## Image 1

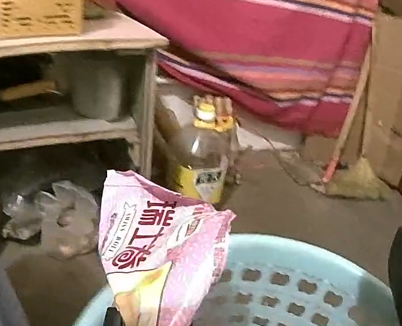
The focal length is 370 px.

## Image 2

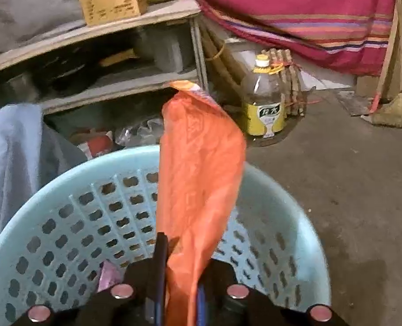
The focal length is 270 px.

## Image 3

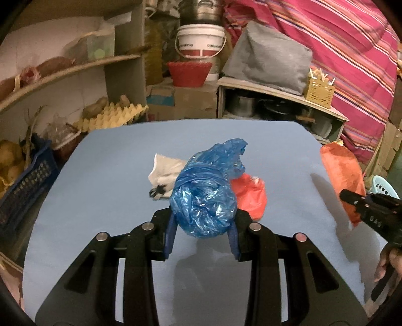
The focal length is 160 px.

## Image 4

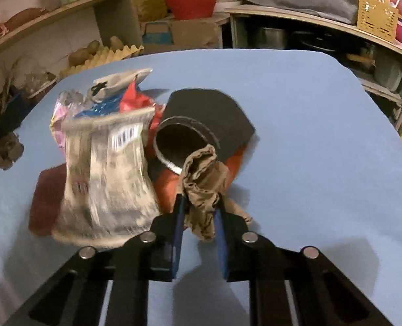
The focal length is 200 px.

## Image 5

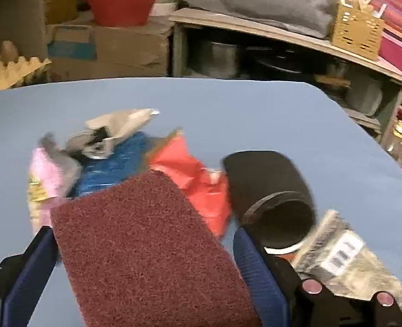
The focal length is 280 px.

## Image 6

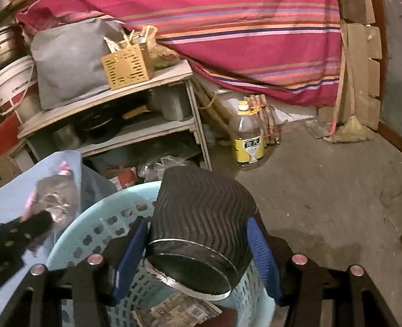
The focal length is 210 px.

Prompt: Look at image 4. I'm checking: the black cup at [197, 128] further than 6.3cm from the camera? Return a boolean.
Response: true

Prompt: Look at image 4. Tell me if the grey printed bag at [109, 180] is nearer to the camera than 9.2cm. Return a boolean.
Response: false

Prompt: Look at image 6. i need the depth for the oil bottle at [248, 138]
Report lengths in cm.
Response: approximately 97.1cm

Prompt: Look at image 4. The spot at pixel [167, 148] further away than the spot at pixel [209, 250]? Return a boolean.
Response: true

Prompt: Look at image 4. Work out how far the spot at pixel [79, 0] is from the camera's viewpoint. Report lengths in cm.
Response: approximately 39.1cm

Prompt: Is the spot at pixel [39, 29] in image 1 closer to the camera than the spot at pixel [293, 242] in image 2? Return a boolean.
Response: false

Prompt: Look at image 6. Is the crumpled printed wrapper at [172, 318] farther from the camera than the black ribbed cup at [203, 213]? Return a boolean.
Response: true

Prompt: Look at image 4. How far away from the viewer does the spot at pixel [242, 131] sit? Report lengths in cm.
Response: approximately 18.4cm

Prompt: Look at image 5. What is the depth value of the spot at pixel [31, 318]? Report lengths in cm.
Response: approximately 14.1cm

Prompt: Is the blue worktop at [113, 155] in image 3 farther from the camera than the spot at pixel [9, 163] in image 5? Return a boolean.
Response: true

